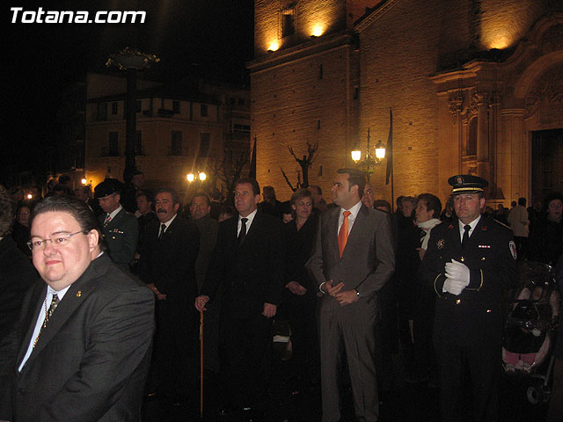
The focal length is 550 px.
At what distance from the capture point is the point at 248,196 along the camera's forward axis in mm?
5777

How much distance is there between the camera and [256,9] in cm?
3406

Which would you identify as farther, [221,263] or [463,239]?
[221,263]

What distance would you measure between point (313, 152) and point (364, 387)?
25145 mm

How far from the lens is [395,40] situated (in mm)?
26188

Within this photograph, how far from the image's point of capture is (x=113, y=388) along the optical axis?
7.64 ft

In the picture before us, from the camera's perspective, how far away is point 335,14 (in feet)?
94.7

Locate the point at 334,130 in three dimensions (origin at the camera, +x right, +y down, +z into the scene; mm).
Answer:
(2775, -4196, 28781)

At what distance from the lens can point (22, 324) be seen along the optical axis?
2.75m

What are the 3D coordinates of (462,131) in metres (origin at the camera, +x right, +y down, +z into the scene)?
(7.26, -3.20, 22.17)

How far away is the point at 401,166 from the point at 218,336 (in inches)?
777

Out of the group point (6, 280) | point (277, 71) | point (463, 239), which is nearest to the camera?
point (6, 280)

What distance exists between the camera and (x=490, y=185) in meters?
20.8

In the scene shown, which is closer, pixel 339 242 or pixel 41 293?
pixel 41 293

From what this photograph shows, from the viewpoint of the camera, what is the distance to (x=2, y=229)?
337 centimetres

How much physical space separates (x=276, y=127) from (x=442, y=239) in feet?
92.7

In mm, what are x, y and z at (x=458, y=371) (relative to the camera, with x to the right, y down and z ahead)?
(1447, 1311, 4508)

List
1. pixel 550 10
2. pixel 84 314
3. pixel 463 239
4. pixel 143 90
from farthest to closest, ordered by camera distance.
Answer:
1. pixel 143 90
2. pixel 550 10
3. pixel 463 239
4. pixel 84 314

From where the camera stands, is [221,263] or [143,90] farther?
[143,90]

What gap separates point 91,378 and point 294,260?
180 inches

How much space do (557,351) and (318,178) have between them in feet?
84.5

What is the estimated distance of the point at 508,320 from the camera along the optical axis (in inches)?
217

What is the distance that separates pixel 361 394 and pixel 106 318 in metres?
3.18
